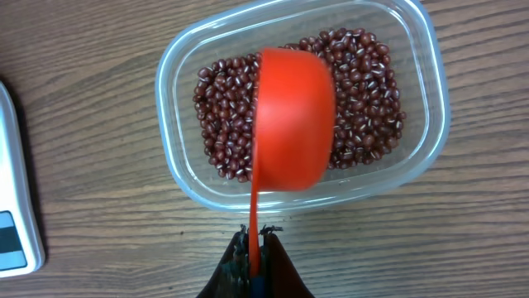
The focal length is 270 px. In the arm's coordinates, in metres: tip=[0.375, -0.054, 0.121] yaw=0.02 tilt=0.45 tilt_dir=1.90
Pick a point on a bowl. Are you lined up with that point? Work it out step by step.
Bowl: at (217, 194)
Where the gripper would land: (277, 209)
Offset right in the image ~ -0.036 m
Offset up in the image ~ 0.007 m
Image right, in the arm's axes = (cos(yaw), sin(yaw)) = (cos(0.02), sin(0.02)) = (1.000, 0.020)
Image up, in the arm's axes = (-sin(yaw), cos(yaw)) = (-0.020, 1.000)
Move = offset right * image right + offset up * image up = -0.036 * (1.000, 0.020) + 0.007 * (-0.020, 1.000) = (-0.036, 0.006) m
New position = tip + move = (0.375, -0.054) + (-0.036, 0.006) = (0.339, -0.048) m
Length of the move = sqrt((-0.036)**2 + 0.006**2) = 0.036 m
Lined up (within 0.02 m)? 0.036 >= 0.02, so no
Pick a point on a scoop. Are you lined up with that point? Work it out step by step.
Scoop: at (294, 116)
Where the gripper would land: (277, 209)
Offset right in the image ~ 0.011 m
Offset up in the image ~ 0.046 m
Image right, in the arm's axes = (cos(yaw), sin(yaw)) = (cos(0.02), sin(0.02)) = (1.000, 0.020)
Image up, in the arm's axes = (-sin(yaw), cos(yaw)) = (-0.020, 1.000)
Move = offset right * image right + offset up * image up = 0.011 * (1.000, 0.020) + 0.046 * (-0.020, 1.000) = (0.010, 0.046) m
New position = tip + move = (0.375, -0.054) + (0.010, 0.046) = (0.385, -0.008) m
Length of the move = sqrt(0.010**2 + 0.046**2) = 0.047 m
Lined up (within 0.02 m)? 0.047 >= 0.02, so no
